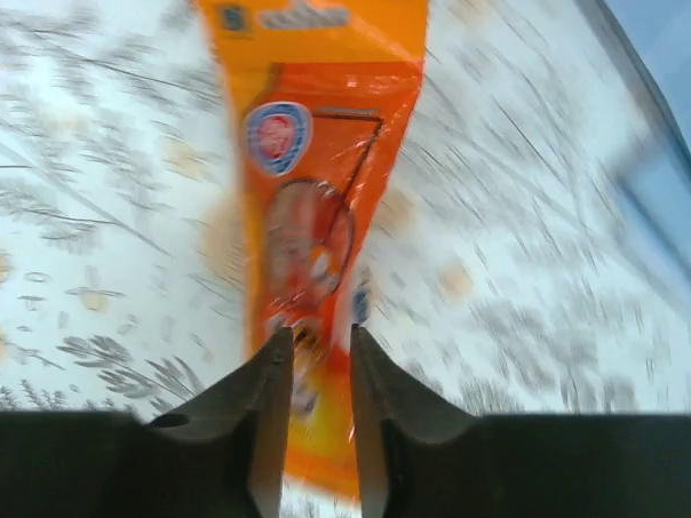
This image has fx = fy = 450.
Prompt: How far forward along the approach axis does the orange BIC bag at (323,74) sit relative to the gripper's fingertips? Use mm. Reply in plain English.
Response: Along the tool axis, the orange BIC bag at (323,74) sits beyond the tool tip by 62 millimeters.

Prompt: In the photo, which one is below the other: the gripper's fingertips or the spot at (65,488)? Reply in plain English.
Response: In the photo, the spot at (65,488) is below the gripper's fingertips.

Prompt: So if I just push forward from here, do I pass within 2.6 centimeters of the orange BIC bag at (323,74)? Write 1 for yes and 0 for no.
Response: 0

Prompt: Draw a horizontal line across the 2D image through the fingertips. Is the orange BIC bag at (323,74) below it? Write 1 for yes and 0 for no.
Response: 0.

